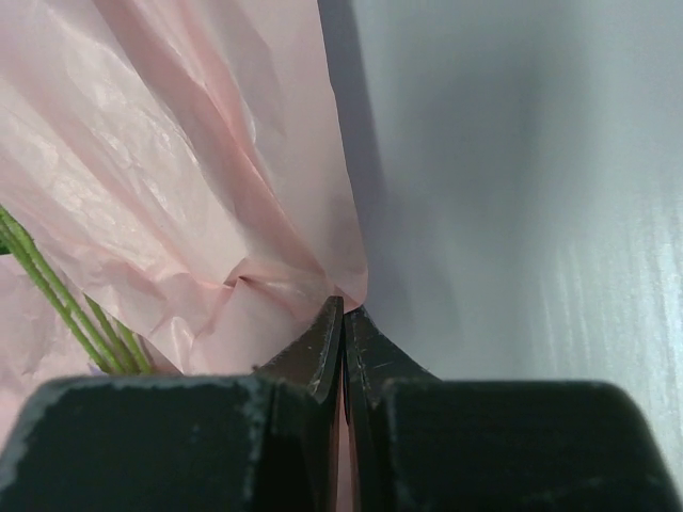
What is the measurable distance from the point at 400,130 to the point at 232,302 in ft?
0.313

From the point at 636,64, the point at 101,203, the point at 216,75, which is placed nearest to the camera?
the point at 636,64

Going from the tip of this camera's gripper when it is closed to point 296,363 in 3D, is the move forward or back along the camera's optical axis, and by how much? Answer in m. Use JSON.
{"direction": "back", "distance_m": 0.064}

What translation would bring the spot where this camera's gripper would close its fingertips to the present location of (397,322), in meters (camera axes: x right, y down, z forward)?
(0.022, 0.010, 0.024)

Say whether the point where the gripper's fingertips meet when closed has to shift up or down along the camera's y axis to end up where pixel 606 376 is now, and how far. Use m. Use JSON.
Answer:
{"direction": "down", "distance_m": 0.023}

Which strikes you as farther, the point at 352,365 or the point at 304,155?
the point at 304,155

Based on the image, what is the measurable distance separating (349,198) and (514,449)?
13.6cm

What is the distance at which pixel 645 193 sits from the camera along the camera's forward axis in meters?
0.127

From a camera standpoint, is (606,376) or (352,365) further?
(606,376)

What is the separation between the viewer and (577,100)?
132 mm

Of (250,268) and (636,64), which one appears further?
(250,268)

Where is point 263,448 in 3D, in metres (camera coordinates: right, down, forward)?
(-0.006, 0.015, 0.032)

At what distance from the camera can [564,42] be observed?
132 millimetres

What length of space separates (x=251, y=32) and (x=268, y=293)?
9.6 centimetres

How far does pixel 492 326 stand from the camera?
0.509ft

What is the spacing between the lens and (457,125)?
0.497 ft

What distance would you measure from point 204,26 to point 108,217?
0.300 feet

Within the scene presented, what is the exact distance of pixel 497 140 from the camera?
14.5 cm

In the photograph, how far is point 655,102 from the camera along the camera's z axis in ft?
0.403

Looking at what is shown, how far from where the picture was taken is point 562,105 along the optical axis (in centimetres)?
13.5

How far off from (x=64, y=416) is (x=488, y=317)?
14.5cm

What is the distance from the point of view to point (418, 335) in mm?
170

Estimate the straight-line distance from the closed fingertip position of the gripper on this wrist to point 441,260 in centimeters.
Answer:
4.3

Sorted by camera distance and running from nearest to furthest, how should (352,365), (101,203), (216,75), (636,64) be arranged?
(352,365) → (636,64) → (216,75) → (101,203)

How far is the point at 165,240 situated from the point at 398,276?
100mm

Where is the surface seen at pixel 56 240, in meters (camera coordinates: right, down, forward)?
(-0.135, -0.009, 0.192)

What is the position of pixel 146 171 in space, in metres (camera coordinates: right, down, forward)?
(-0.081, -0.036, 0.168)
